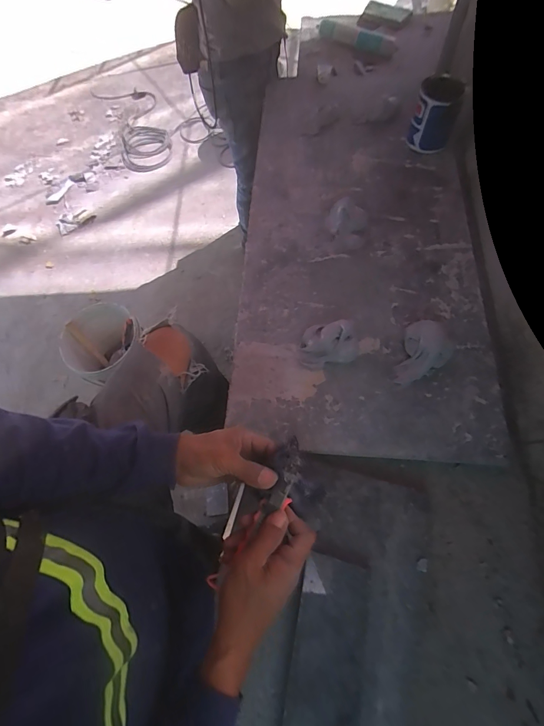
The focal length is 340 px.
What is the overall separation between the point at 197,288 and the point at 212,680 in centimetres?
153.9

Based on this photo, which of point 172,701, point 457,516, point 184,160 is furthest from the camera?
point 184,160

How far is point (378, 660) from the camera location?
483 mm

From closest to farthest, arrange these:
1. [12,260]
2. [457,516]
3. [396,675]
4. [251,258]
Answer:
[396,675]
[457,516]
[251,258]
[12,260]

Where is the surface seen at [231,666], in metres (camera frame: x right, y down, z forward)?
(-0.038, 0.288, 0.320)

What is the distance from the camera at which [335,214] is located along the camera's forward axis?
0.76 meters

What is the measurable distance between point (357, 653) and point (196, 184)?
2193 mm

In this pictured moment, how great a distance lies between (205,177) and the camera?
6.626ft

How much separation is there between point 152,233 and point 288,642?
1879 mm

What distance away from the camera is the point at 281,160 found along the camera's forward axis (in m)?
0.84

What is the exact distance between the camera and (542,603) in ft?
1.66

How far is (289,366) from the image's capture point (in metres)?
0.65

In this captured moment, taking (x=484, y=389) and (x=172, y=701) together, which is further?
(x=484, y=389)

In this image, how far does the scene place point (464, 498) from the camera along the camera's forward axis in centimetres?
57.3

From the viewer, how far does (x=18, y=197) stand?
2012 millimetres

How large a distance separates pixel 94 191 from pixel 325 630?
93.94 inches

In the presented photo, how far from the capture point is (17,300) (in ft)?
5.69

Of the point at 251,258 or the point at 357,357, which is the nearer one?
the point at 357,357

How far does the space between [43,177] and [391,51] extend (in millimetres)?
2092

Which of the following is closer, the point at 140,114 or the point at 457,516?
the point at 457,516

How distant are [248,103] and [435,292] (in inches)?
31.18

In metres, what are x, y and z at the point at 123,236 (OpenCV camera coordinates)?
(-0.818, -0.698, 1.856)

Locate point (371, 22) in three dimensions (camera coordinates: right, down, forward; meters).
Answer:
(0.329, -1.122, 1.111)
